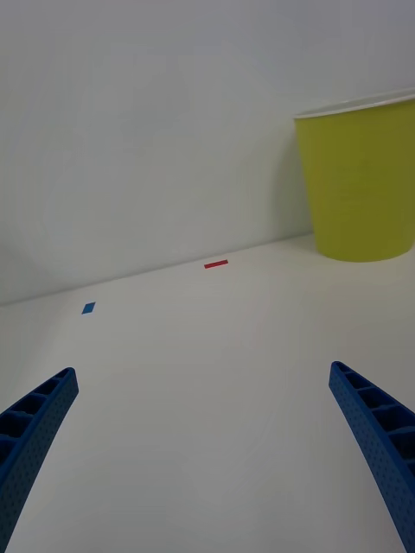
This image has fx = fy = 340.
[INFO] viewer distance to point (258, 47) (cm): 54.5
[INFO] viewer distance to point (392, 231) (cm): 50.7
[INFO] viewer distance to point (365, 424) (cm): 10.9
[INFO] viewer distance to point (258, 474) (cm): 26.0
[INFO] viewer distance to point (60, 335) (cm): 54.2
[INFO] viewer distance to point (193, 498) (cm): 25.3
